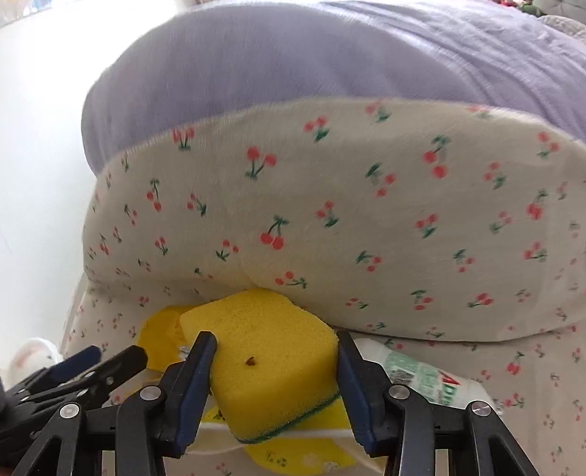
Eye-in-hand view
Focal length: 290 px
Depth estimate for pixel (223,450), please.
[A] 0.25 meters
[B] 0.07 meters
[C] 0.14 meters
C
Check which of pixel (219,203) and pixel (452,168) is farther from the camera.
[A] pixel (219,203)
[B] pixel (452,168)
A
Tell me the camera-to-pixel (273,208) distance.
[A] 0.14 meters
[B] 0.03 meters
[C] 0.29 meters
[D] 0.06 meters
A
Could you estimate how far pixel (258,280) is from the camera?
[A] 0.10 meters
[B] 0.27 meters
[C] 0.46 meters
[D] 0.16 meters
D
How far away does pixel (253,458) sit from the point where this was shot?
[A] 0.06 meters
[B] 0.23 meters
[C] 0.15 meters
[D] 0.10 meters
C
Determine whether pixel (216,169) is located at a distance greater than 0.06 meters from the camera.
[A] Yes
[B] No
A
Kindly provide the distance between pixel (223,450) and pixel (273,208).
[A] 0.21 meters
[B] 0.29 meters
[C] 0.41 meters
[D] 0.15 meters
D
